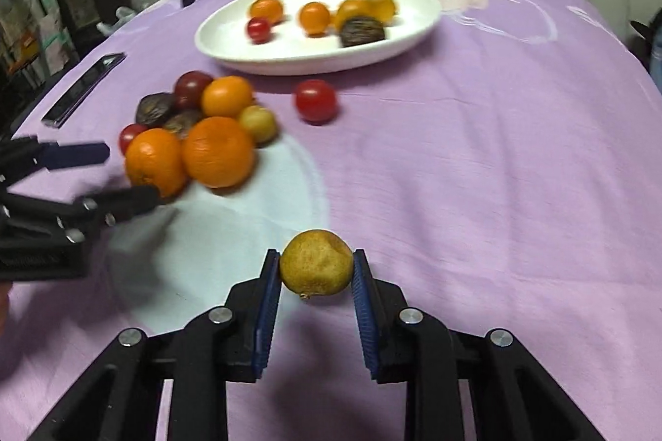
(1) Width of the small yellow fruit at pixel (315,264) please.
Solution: Roughly 1.1 inches.
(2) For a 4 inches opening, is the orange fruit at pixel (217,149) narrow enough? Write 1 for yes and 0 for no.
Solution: 1
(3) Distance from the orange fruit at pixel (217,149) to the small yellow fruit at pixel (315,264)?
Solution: 3.7 inches
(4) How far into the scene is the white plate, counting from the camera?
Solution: It's 8.0 inches away.
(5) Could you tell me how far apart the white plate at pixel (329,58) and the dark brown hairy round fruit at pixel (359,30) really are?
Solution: roughly 2.3 inches
